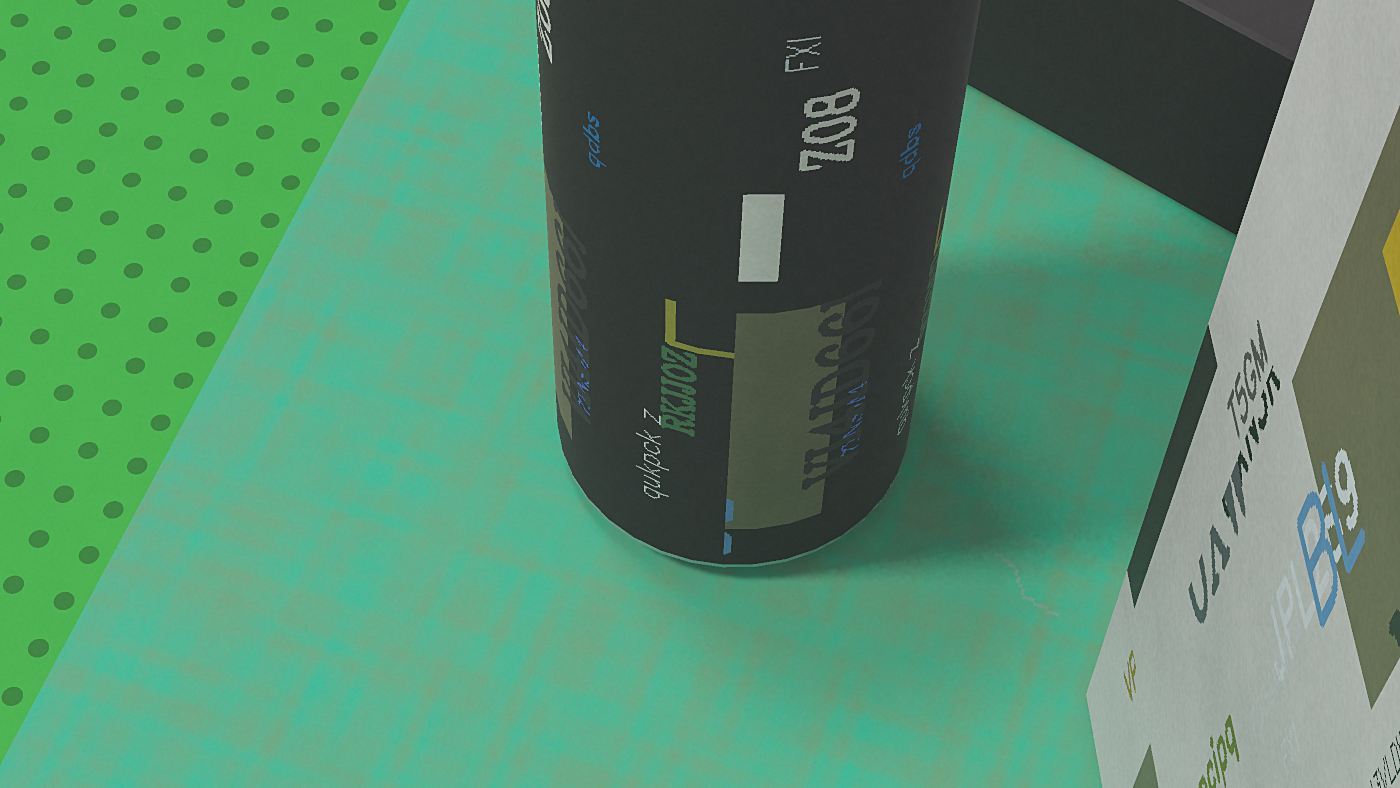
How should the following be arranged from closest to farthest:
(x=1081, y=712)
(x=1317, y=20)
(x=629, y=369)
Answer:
(x=1317, y=20) < (x=629, y=369) < (x=1081, y=712)

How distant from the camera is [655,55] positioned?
0.28 metres

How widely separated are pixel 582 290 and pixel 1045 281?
102 millimetres

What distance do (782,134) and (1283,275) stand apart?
2.39 inches

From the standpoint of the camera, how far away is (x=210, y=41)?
1.28 m

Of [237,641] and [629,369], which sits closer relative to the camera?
[629,369]

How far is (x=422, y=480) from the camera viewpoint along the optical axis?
15.06 inches

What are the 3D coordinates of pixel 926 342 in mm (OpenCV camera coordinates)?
(35, -8, 398)

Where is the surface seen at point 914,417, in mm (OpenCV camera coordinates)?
(33, 4, 390)

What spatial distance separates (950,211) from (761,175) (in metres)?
0.12

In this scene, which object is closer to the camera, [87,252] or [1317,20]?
[1317,20]

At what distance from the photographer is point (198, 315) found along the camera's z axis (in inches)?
46.75

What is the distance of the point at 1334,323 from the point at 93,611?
20.0 cm

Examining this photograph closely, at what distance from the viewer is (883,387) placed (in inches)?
13.59

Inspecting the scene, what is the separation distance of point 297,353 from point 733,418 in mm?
89

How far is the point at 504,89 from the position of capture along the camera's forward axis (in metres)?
0.42

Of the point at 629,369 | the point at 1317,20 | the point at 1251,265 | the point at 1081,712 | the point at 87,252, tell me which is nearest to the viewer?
the point at 1317,20

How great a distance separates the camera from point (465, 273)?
1.324 ft

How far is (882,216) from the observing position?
0.31 metres

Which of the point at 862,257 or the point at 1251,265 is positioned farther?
the point at 862,257

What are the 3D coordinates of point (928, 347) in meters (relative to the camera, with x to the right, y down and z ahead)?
(0.036, -0.007, 0.397)

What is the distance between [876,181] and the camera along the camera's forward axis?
30.1cm
